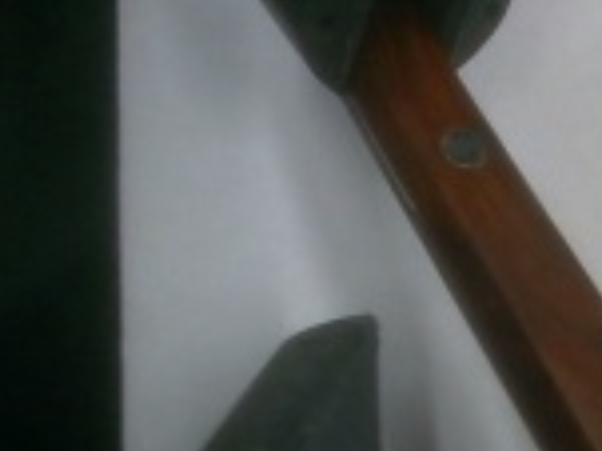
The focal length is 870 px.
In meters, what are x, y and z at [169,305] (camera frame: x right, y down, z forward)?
(-0.017, 0.011, 0.122)

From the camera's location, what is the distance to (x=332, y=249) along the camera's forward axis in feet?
0.42

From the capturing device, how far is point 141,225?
125mm

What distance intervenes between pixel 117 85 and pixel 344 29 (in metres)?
0.04

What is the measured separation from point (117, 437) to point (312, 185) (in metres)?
0.04

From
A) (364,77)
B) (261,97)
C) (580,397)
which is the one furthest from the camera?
(261,97)

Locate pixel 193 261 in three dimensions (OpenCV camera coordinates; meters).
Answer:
(-0.014, 0.005, 0.124)

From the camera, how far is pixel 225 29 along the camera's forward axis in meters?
0.14

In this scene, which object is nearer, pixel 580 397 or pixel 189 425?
pixel 580 397

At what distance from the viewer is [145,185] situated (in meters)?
0.13

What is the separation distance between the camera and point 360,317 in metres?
0.12

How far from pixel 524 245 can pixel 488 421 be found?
3.4 cm

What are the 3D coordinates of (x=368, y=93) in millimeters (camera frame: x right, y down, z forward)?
(9, -16, 110)

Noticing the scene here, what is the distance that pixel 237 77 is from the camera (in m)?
0.14

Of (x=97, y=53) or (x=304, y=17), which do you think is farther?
(x=97, y=53)

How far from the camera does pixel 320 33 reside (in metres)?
0.10

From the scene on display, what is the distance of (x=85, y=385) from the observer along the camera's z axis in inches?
4.63

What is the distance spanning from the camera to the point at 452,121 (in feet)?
0.35

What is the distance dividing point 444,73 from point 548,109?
38 mm

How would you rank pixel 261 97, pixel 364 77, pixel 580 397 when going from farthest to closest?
pixel 261 97 > pixel 364 77 > pixel 580 397

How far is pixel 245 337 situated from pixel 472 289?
3.6cm

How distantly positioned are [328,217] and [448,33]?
32 millimetres
